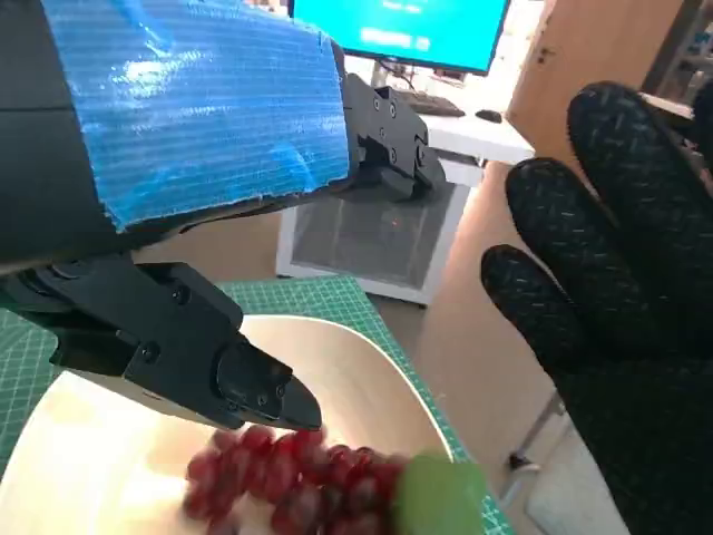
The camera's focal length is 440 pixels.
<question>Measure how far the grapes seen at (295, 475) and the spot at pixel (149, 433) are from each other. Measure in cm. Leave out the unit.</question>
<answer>11.0</answer>
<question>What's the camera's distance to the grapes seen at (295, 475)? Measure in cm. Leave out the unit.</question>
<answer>24.1</answer>
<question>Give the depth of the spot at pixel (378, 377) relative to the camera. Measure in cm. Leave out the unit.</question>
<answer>33.1</answer>
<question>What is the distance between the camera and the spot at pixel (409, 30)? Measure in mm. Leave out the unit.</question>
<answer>1190</answer>
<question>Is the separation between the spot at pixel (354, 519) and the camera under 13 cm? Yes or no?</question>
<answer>no</answer>
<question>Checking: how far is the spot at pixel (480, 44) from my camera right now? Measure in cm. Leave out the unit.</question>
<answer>121.5</answer>
